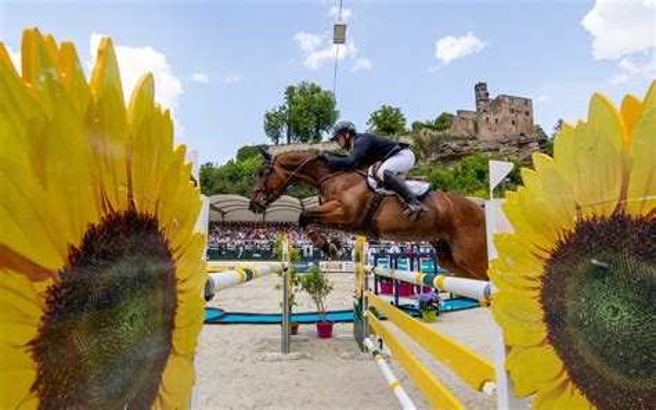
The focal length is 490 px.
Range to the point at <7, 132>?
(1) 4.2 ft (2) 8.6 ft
(1)
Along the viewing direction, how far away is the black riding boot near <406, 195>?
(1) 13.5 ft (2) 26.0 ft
(1)
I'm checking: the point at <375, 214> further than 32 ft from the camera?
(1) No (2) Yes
(1)
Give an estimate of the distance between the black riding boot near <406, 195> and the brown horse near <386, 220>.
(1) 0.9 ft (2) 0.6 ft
(1)
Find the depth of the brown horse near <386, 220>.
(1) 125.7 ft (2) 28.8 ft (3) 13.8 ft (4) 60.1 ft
(3)
